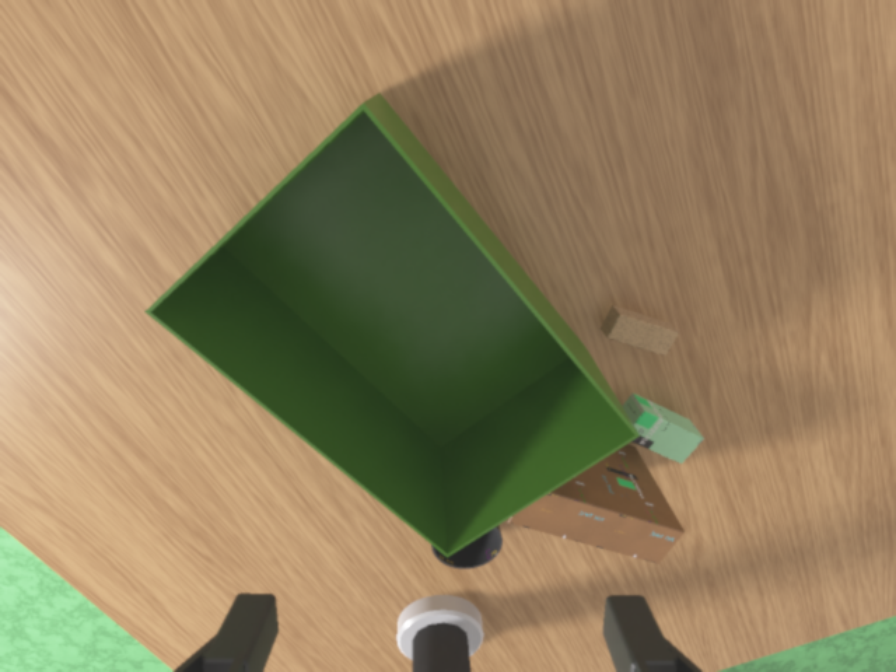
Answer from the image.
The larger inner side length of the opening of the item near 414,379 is 9.3 in.
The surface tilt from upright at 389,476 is 0°.
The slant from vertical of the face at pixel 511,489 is 0°.
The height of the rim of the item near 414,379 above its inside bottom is 4.5 in.
